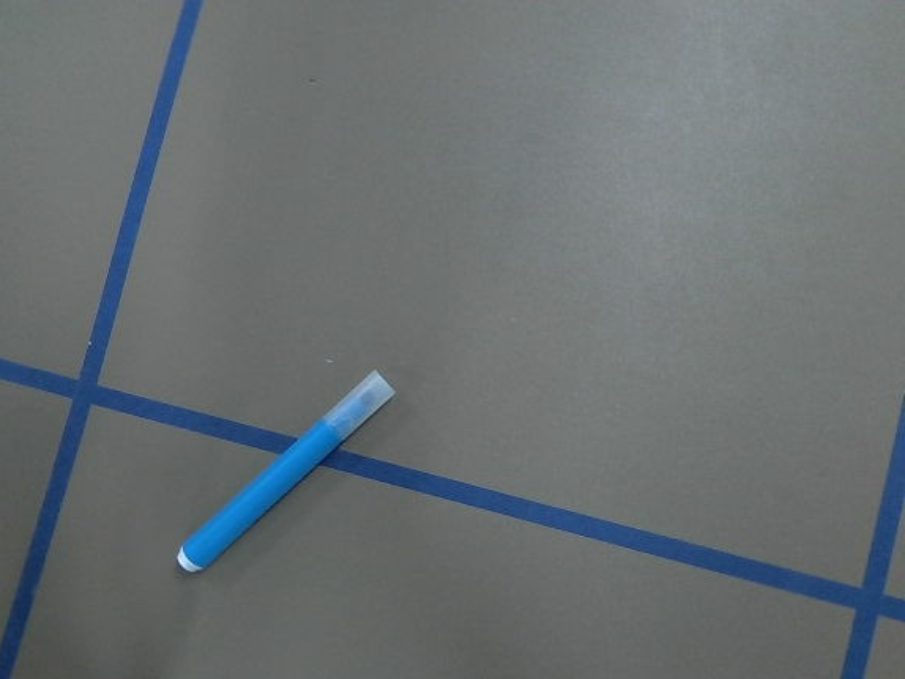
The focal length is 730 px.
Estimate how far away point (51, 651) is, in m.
0.362
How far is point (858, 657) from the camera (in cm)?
33.4
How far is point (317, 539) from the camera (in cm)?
35.8
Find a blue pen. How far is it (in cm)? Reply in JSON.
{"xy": [374, 393], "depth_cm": 35.3}
